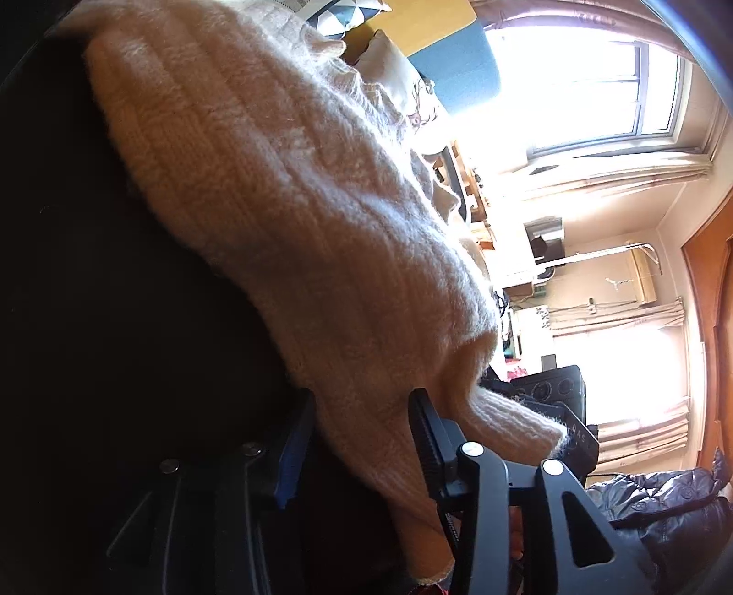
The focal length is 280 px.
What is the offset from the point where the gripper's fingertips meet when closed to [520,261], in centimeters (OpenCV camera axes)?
(134.7, -51.1, 194.9)

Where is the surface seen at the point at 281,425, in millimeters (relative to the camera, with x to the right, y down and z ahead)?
(-27, 37, 89)

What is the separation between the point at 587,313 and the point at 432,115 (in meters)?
2.795

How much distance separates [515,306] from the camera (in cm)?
286.5

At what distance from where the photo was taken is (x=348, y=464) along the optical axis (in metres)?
0.122

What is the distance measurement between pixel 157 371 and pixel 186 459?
0.031 m

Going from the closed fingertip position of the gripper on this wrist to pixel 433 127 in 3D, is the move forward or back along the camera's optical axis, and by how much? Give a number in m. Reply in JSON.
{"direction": "forward", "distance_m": 0.611}

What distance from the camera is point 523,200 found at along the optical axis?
59.29 inches

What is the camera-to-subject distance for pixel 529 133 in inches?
48.33

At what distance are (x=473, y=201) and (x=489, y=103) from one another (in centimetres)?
55.3

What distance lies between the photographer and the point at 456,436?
0.087m

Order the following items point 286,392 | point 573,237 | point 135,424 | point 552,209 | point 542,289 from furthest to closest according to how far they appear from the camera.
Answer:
point 542,289 → point 573,237 → point 552,209 → point 286,392 → point 135,424

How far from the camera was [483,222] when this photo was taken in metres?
1.239

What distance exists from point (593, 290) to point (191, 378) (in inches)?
135.23

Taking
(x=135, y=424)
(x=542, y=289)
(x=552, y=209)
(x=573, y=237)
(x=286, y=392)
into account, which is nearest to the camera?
(x=135, y=424)

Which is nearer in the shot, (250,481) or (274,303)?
(250,481)

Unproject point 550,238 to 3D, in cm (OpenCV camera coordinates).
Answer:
(188.4, -78.6, 225.5)

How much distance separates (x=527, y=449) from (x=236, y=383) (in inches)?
5.01

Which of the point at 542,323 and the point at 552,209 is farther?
the point at 542,323

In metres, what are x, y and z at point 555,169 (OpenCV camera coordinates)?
(1.263, -0.963, 1.322)

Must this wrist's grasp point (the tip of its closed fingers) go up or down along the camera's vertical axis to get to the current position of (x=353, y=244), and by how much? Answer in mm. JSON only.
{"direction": "up", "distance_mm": 60}

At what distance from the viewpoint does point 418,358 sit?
116 millimetres

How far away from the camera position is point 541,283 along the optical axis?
2509mm

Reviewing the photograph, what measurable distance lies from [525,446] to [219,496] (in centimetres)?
12.2

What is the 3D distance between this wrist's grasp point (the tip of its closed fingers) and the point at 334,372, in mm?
24

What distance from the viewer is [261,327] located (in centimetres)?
10.8
